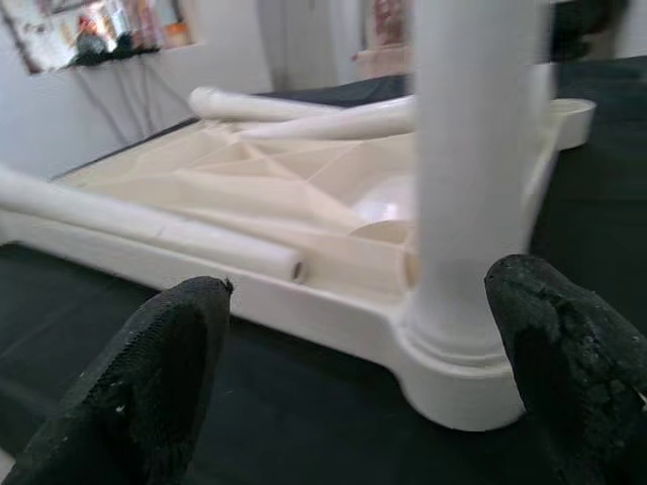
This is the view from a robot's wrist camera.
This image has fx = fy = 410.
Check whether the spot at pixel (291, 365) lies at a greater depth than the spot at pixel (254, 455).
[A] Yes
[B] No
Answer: [A]
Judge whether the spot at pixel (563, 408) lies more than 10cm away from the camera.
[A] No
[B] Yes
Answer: [A]
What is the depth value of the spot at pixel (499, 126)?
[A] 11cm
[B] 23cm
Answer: [A]
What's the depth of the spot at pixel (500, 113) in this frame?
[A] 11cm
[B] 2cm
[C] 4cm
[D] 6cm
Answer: [A]
